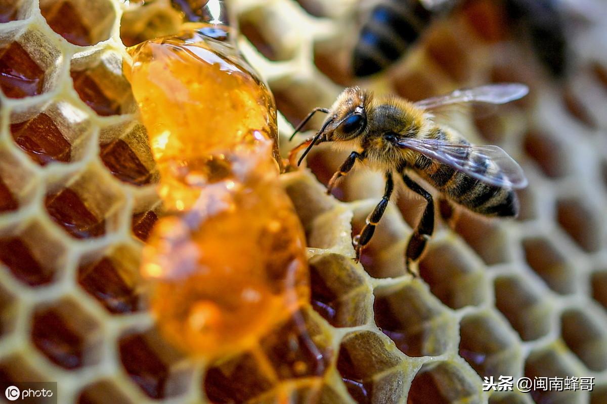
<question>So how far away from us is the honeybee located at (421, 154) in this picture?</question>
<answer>It's about 52 millimeters away.</answer>
